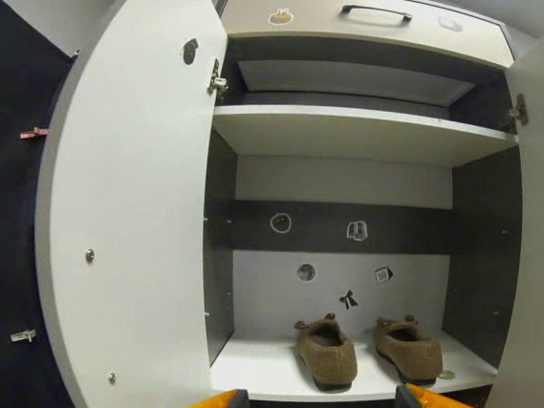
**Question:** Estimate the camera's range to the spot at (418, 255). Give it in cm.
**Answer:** 62.4 centimetres

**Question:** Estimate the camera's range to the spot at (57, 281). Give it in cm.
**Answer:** 13.7 centimetres

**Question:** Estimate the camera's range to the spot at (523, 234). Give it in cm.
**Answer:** 33.6 centimetres

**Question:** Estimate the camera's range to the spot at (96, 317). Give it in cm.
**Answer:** 16.6 centimetres

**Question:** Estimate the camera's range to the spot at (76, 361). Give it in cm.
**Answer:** 13.5 centimetres

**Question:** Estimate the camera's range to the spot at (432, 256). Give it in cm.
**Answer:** 62.0 centimetres

